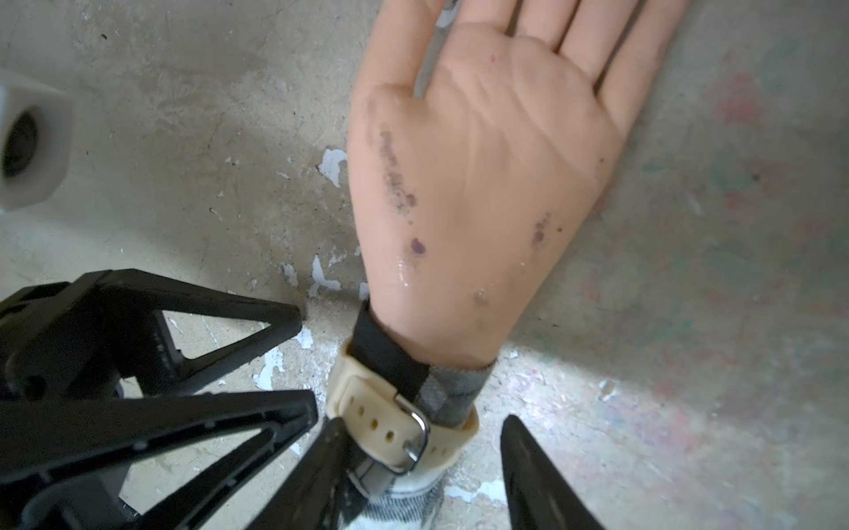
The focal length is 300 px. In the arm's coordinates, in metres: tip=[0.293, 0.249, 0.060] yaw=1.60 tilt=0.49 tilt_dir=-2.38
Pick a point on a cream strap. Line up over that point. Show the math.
Cream strap: at (387, 425)
Spot straight below the gripper: (426, 428)
Offset right in the picture ≈ -0.013 m
Offset up in the picture ≈ 0.000 m
Picture right, in the arm's axes = (cos(yaw), sin(yaw)) = (cos(1.60), sin(1.60)) = (-0.029, 1.000)
Picture up, in the arm's axes = (-sin(yaw), cos(yaw)) = (-1.000, -0.029)
Move = offset right * picture right + offset up * picture up = -0.013 * (-0.029, 1.000) + 0.000 * (-1.000, -0.029) = (0.000, -0.013) m
New position = tip + move = (0.293, 0.249) + (0.000, -0.013) = (0.293, 0.236) m
Length of the move = sqrt(0.000^2 + (-0.013)^2) = 0.013 m
Lined up before the move (within 0.02 m)? 0.013 < 0.02, so yes
